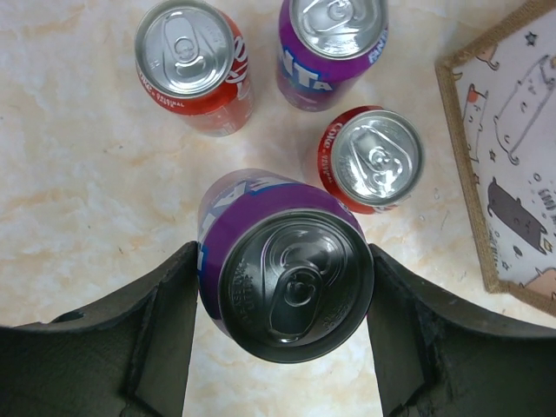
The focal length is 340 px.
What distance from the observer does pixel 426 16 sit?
11.72 inches

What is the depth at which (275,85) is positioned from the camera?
0.978ft

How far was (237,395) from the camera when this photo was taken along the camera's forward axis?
31.7cm

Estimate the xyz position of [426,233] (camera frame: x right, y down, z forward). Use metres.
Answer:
(0.133, 0.022, 0.312)

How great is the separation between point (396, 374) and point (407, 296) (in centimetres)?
2.5

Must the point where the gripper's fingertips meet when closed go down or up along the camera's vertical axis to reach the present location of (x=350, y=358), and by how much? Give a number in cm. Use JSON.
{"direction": "down", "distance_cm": 12.2}

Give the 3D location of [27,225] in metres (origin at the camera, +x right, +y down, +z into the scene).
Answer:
(-0.228, 0.015, 0.300)

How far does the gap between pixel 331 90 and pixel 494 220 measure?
0.593ft

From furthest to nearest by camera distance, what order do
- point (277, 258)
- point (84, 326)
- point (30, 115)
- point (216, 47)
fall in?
point (30, 115)
point (216, 47)
point (277, 258)
point (84, 326)

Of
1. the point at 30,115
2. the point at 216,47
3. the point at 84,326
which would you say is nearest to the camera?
the point at 84,326

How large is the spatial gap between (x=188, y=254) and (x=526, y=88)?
22.6 cm

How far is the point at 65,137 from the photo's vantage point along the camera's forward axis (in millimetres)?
295

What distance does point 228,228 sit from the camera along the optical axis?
0.111 m

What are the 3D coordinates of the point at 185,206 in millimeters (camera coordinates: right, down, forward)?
(-87, -2, 303)

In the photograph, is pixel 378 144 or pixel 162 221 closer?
pixel 378 144

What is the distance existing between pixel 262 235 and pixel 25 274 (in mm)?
303

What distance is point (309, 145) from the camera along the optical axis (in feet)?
0.994

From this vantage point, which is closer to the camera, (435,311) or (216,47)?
(435,311)

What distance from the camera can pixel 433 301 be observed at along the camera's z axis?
85 mm

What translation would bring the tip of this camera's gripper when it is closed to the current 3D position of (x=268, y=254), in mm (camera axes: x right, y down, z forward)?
(-6, -4, -41)

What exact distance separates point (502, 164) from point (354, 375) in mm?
225

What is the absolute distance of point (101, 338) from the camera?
0.205ft

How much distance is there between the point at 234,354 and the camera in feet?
1.032

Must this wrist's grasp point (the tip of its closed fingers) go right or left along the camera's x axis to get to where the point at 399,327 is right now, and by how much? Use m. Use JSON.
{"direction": "right", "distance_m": 0.031}

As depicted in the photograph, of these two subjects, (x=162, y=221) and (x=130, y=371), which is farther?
(x=162, y=221)

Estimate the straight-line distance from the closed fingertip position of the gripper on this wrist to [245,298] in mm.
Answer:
43

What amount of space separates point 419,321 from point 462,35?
0.314m
